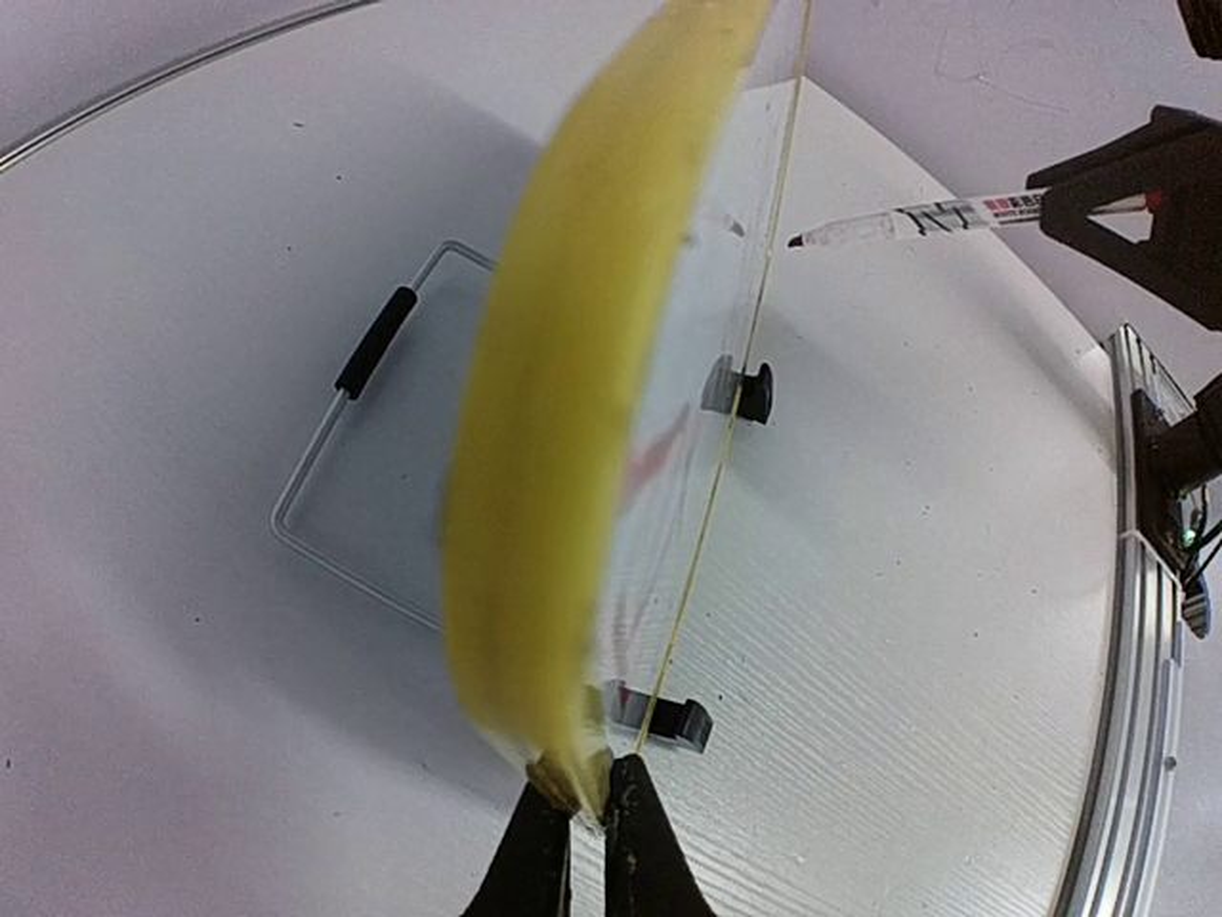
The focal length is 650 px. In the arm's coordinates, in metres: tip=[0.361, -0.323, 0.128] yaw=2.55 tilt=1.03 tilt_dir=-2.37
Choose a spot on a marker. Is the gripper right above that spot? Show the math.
Marker: pixel (944, 218)
Spot straight below the gripper: (477, 787)
Offset right in the image ~ 0.098 m
Offset up in the image ~ 0.139 m
Image right, in the arm's axes = (cos(yaw), sin(yaw)) = (cos(2.55), sin(2.55)) = (-0.830, 0.558)
Image up, in the arm's axes = (-sin(yaw), cos(yaw)) = (-0.558, -0.830)
Move = offset right * image right + offset up * image up = 0.098 * (-0.830, 0.558) + 0.139 * (-0.558, -0.830) = (-0.159, -0.061) m
Goal = tip + move = (0.361, -0.323) + (-0.159, -0.061) = (0.202, -0.384) m
Length of the move = sqrt((-0.159)**2 + (-0.061)**2) = 0.170 m
Lined up (within 0.02 m)? 0.170 >= 0.02, so no
